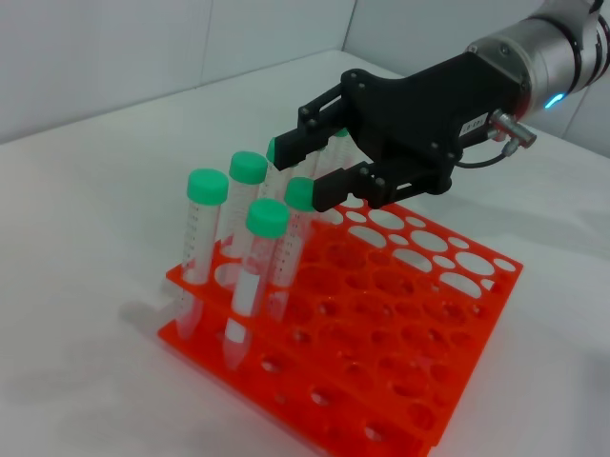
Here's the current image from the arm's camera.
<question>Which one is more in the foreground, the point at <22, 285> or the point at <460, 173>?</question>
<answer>point at <22, 285></answer>
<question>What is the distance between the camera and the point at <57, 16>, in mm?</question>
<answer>483</answer>
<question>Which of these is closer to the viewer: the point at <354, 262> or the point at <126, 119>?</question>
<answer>point at <354, 262></answer>
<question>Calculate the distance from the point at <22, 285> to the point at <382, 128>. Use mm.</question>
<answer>223</answer>
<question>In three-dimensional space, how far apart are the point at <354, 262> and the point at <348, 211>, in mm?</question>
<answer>77</answer>
